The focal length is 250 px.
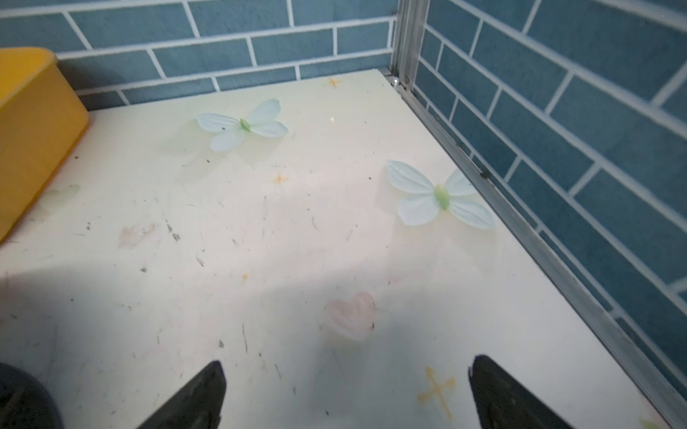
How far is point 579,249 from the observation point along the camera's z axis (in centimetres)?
23.3

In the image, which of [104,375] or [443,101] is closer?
[104,375]

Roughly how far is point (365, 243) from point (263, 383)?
0.118m

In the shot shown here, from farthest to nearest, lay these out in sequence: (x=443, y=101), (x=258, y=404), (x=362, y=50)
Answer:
(x=362, y=50) → (x=443, y=101) → (x=258, y=404)

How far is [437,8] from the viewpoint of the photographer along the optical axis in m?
0.356

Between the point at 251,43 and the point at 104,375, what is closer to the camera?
the point at 104,375

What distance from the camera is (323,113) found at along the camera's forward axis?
13.07 inches

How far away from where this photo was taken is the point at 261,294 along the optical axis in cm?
18.4

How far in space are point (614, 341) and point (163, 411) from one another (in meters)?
0.284

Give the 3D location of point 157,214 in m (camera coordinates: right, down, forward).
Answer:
(-0.169, 0.001, 0.230)

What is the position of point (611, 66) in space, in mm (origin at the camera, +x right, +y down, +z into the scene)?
(196, -102, 188)

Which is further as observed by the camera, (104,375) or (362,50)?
(362,50)

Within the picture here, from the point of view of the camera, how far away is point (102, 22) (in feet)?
1.013

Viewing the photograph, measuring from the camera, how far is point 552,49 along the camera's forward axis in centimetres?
22.5

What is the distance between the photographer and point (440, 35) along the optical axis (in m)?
0.363

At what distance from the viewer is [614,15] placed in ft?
0.600

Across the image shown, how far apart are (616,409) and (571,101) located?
0.215 metres

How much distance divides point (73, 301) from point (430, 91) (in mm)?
472

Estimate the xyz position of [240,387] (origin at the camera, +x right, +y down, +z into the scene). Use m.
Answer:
(-0.063, 0.099, 0.149)

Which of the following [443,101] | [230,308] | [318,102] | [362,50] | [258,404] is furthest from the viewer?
[362,50]

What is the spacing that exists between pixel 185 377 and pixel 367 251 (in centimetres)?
14.6

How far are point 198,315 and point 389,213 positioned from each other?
17.0 centimetres

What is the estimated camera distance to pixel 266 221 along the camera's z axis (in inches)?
8.89
